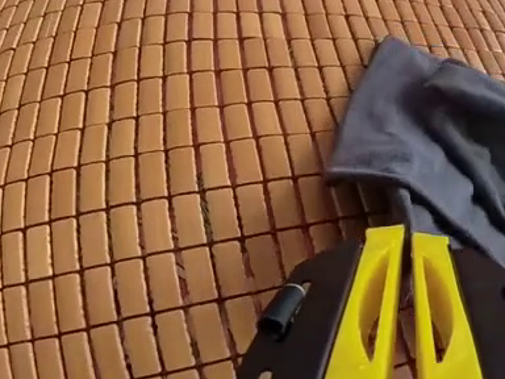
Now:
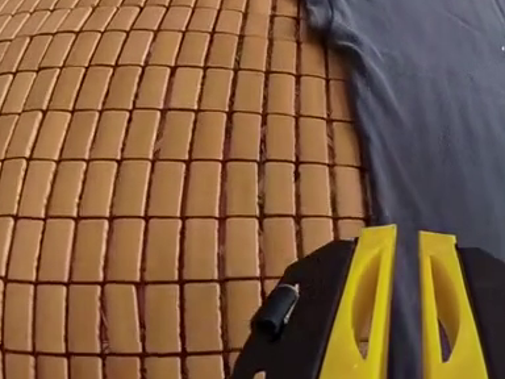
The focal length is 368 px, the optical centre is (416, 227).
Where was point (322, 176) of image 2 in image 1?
[182, 322]
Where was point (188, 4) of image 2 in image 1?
[30, 135]
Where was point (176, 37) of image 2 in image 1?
[24, 186]
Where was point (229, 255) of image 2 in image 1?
out of view
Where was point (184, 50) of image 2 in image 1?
[32, 202]
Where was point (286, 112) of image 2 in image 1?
[134, 253]
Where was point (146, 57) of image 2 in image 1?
[3, 219]
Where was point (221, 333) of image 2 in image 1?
out of view
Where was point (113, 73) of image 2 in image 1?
out of view
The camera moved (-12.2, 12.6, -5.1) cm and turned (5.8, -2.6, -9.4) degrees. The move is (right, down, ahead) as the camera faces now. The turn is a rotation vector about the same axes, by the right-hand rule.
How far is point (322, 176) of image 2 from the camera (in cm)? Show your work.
In image 1: (182, 322)
Lens distortion: too large to triangulate
Estimated depth ≈ 33.7 cm
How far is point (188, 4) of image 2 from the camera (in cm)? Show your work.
In image 1: (30, 135)
Lens distortion: too large to triangulate
Estimated depth ≈ 34.5 cm
